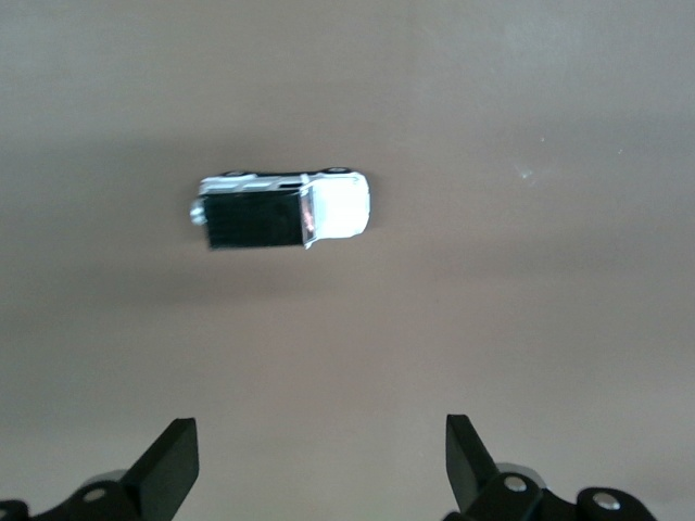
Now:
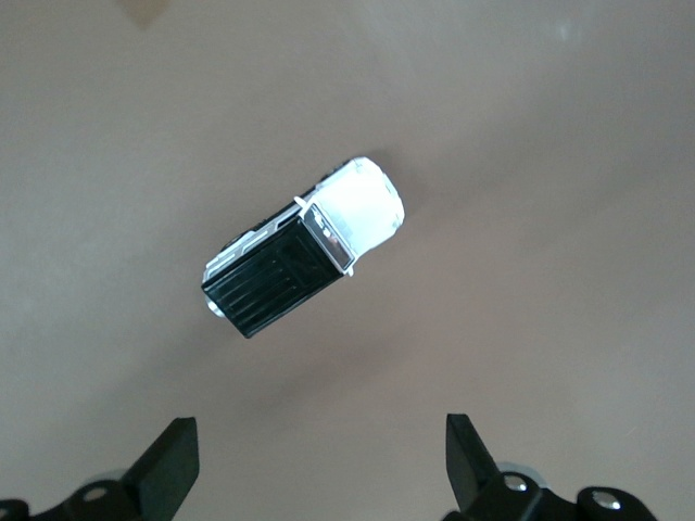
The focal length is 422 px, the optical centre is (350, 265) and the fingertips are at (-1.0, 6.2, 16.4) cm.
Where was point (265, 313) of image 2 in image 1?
[237, 239]
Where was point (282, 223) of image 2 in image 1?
[284, 186]
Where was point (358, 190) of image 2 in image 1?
[346, 195]
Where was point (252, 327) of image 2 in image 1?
[220, 244]
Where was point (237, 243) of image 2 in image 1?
[240, 178]
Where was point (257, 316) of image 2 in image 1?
[230, 238]
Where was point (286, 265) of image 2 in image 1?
[270, 216]
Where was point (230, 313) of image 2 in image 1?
[212, 225]
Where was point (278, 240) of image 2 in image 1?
[275, 197]
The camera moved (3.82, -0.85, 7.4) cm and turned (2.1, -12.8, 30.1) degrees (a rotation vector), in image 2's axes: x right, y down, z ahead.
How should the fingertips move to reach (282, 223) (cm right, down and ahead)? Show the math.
In image 1: (284, 186)
Lens distortion: small
Without the rotation = (284, 186) rotated by (-2.1, 12.8, -30.1) degrees = (349, 221)
Disparity in x = 349 - 282 = 67 px
Pixels from centre = 349 - 350 = -1 px
Depth = (focal length * move right - pixels from centre * move ahead) / disparity = (422 * 3.82 - (-1) * 7.4) / 67 = (1612.04 - (-7.4)) / 67 = 1619.44 / 67 = 24.2 cm
Right of the camera = (x - centre x) * depth / focal length = (282 - 350) * 24.2 / 422 = -3.9 cm
Down from the camera = (y - centre y) * depth / focal length = (223 - 265) * 24.2 / 422 = -2.4 cm
Offset = (right, down, depth) - fingertips = (-3.9, -2.4, 24.2) - (-1.0, 6.2, 16.4) = (-2.9, -8.6, 7.8) cm
Would the fingertips close on that exact spot? no
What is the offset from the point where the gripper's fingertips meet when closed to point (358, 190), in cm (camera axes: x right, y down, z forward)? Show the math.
In image 1: (346, 195)
Lens distortion: small
Without the rotation = (346, 195) rotated by (-2.1, 12.8, -30.1) degrees = (406, 196)
Disparity in x = 406 - 358 = 48 px
Pixels from centre = 406 - 350 = 56 px
Depth = (focal length * move right - pixels from centre * move ahead) / disparity = (422 * 3.82 - 56 * 7.4) / 48 = (1612.04 - 414.4) / 48 = 1197.64 / 48 = 25.0 cm
Right of the camera = (x - centre x) * depth / focal length = (358 - 350) * 25.0 / 422 = 0.5 cm
Down from the camera = (y - centre y) * depth / focal length = (190 - 265) * 25.0 / 422 = -4.4 cm
Offset = (right, down, depth) - fingertips = (0.5, -4.4, 25.0) - (-1.0, 6.2, 16.4) = (1.5, -10.6, 8.6) cm
Would the fingertips close on that exact spot? no
